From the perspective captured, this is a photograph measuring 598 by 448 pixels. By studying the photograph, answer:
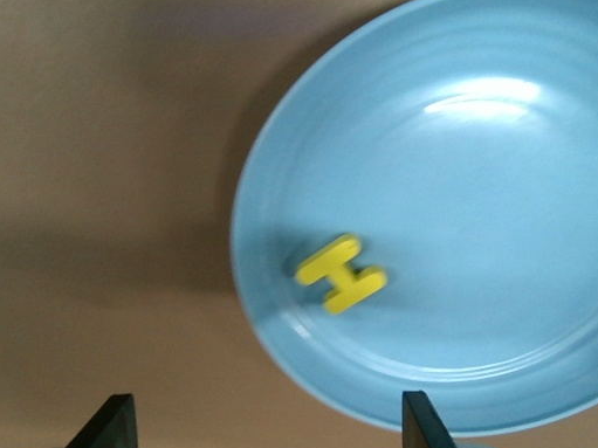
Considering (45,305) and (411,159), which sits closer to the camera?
(411,159)

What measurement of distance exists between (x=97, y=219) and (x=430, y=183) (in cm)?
15.0

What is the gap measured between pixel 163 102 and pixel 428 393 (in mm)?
185

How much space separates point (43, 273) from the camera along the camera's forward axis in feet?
0.733

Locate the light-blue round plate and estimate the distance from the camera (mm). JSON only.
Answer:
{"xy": [508, 220], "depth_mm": 193}

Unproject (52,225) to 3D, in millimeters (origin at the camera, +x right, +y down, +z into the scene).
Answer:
(-116, 1, 212)

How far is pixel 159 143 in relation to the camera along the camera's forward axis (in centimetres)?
19.4

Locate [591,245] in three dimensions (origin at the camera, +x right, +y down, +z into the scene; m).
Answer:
(0.127, 0.009, 0.195)

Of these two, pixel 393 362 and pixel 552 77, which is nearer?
pixel 552 77

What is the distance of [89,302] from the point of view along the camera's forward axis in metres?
0.229

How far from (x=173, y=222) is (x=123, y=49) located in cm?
7.5

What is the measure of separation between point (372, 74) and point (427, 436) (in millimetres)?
124

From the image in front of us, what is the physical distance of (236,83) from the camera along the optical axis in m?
0.182

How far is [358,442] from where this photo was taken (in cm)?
25.7

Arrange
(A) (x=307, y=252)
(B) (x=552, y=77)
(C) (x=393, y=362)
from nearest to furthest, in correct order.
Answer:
(B) (x=552, y=77) < (A) (x=307, y=252) < (C) (x=393, y=362)

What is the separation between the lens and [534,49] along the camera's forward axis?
0.165 metres

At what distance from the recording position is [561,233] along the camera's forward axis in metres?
0.194

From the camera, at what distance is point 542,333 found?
212 millimetres
